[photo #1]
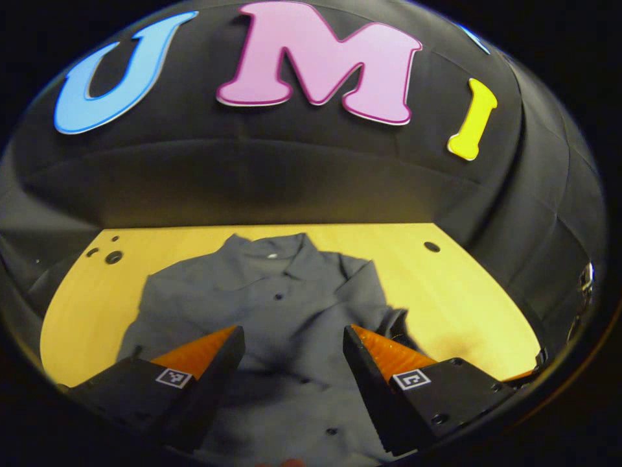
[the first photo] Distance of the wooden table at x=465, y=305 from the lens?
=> approx. 33.8cm
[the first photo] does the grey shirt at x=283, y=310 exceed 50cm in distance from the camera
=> nope
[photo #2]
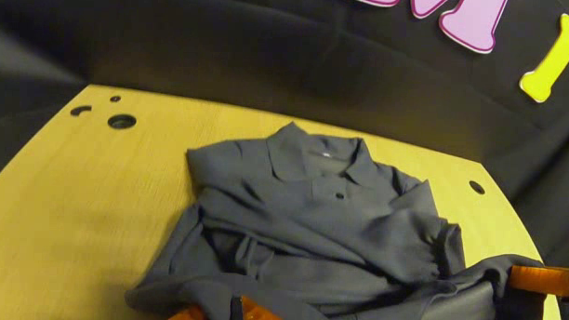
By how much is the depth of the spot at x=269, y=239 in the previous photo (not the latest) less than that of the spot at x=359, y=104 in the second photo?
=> 15.1cm
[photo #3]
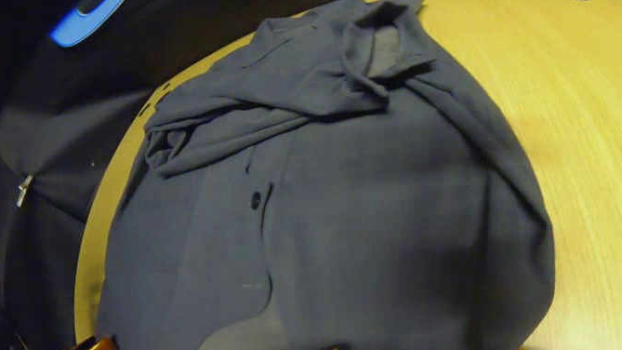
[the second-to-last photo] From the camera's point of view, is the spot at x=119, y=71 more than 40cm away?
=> yep
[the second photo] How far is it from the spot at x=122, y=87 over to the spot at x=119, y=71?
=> approx. 6.0cm
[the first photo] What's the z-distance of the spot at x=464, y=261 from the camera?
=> approx. 47.8cm
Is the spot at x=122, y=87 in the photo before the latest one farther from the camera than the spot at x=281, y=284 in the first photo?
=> yep
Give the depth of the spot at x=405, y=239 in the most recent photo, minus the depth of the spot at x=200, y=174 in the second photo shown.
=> -24.8cm
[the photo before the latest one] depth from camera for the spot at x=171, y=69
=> approx. 52.1cm
